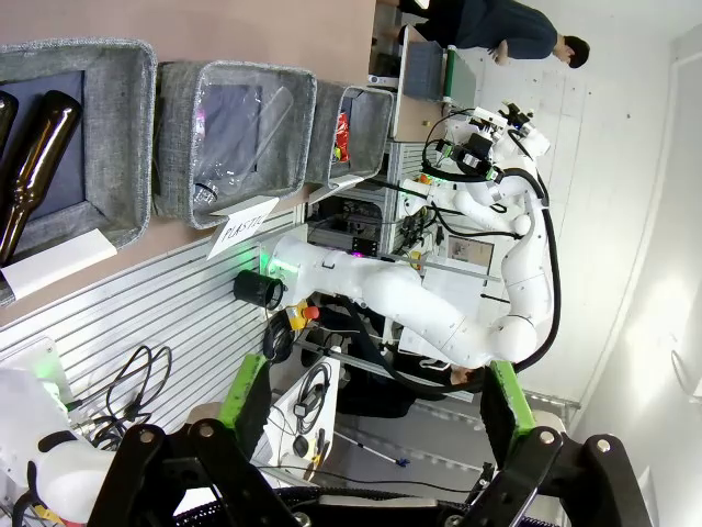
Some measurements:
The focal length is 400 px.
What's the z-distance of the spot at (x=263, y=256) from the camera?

about 105.0 centimetres

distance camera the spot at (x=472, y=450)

about 332.0 centimetres

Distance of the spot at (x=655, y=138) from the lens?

about 268.9 centimetres

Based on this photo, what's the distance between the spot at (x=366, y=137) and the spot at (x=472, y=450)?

about 325.0 centimetres

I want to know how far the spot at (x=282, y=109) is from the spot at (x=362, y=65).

about 43.9 centimetres

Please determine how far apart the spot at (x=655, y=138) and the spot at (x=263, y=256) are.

about 357.6 centimetres

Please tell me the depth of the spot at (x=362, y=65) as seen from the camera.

about 98.4 centimetres

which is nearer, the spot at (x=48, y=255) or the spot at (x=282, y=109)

the spot at (x=48, y=255)

